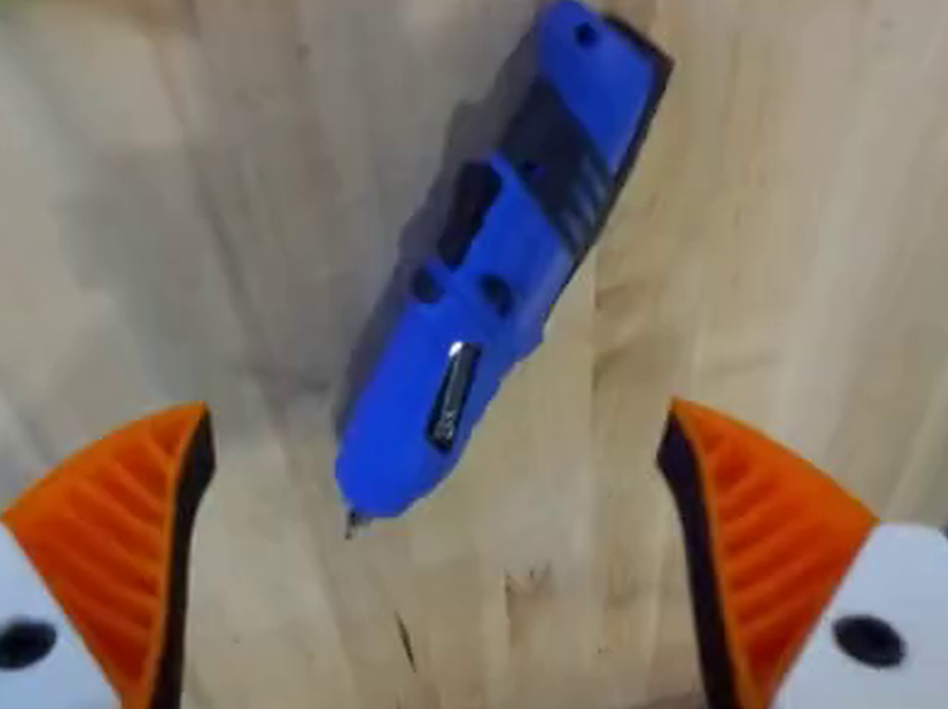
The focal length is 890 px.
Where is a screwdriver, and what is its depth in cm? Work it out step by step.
Location: (501, 261)
Edges: (431, 251), (550, 311)
Span in the image = √((550 - 431)² + (311 - 251)²) = 133 px
Physical span ≈ 4.6 cm
Distance = focal length · physical span / span in the image = 890 · 4.6 / 133 = 30.8 cm
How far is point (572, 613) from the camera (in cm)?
51.2
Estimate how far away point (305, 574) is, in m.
0.433
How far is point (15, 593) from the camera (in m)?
0.150
